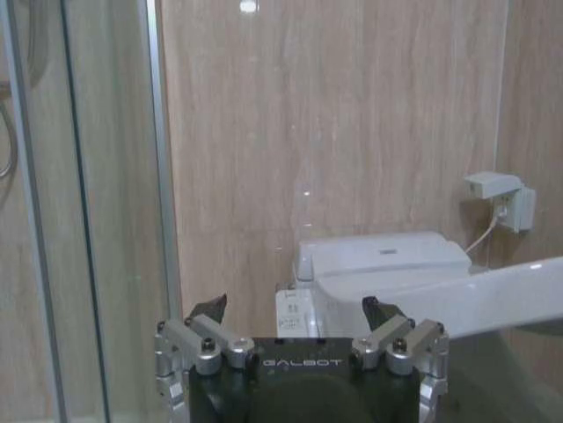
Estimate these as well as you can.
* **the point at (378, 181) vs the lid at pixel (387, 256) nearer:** lid at pixel (387, 256)
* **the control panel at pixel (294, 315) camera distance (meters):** 0.636
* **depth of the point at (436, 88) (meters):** 0.884
